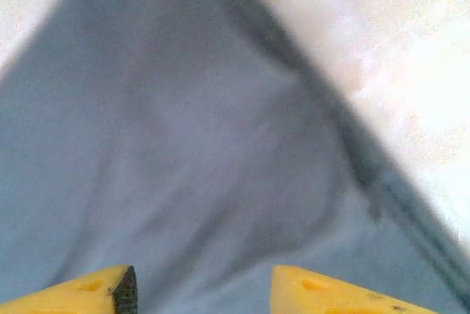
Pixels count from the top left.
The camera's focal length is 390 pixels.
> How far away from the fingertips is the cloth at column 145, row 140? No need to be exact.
approx 7 cm
